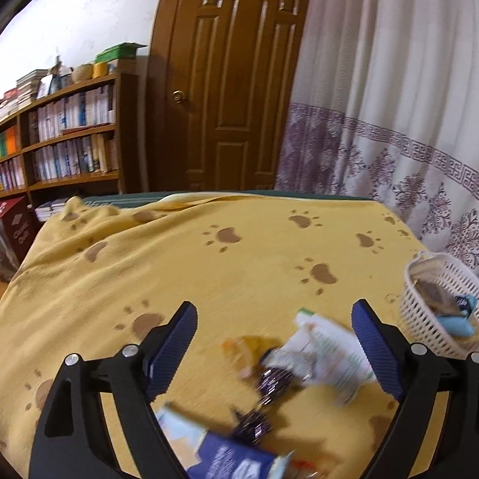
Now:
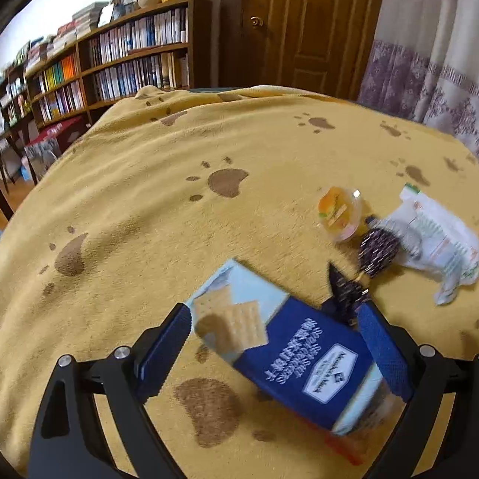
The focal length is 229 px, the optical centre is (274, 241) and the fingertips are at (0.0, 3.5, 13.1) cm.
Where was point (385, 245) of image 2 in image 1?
[277, 380]
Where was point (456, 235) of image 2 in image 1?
[351, 348]
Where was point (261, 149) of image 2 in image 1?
[173, 285]
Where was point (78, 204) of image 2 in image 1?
[37, 349]
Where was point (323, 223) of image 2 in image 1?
[227, 362]
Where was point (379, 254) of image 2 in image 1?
[273, 388]
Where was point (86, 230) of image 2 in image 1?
[51, 375]
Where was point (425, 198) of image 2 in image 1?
[319, 319]
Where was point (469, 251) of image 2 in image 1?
[366, 359]
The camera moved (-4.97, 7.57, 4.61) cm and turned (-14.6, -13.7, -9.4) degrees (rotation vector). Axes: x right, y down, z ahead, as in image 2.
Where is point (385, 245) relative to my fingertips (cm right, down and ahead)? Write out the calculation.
In image 1: (277, 380)
Lens distortion: too large to triangulate
Estimated depth ≈ 15.4 cm
Right of the camera ≈ 8.1 cm
Down from the camera ≈ 0.3 cm
Offset = (right, down, depth) − fingertips = (8.1, 0.3, 15.4) − (0.0, 3.5, 13.1) = (8.1, -3.2, 2.3) cm
If I closed now, would that point be between the fingertips? no
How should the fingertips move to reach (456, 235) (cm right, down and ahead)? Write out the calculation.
In image 1: (351, 348)
Lens distortion: too large to triangulate
Estimated depth ≈ 15.6 cm
Right of the camera ≈ 16.1 cm
Down from the camera ≈ -0.5 cm
Offset = (right, down, depth) − fingertips = (16.1, -0.5, 15.6) − (0.0, 3.5, 13.1) = (16.1, -4.0, 2.5) cm
If I closed now, would that point be between the fingertips? no
